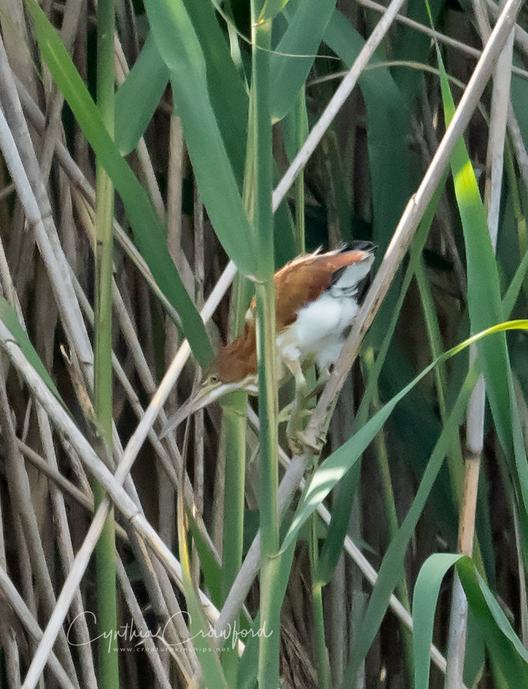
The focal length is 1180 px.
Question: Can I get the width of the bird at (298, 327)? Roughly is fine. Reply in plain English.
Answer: The bird at (298, 327) measures 4 in across.

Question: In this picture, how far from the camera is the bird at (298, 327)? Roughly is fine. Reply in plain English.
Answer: The z-distance from the camera to the bird at (298, 327) is 42 in.

